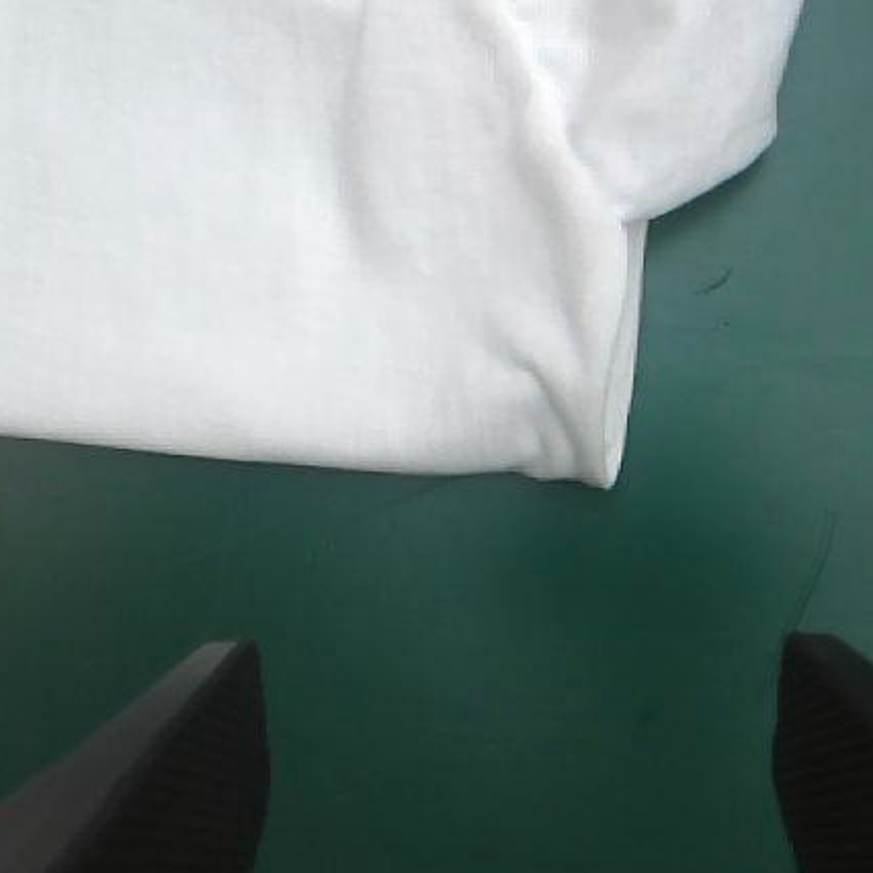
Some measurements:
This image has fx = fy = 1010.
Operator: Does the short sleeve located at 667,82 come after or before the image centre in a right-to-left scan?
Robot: Before
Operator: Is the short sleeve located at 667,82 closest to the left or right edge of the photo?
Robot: Right
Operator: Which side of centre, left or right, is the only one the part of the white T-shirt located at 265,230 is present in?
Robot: Left
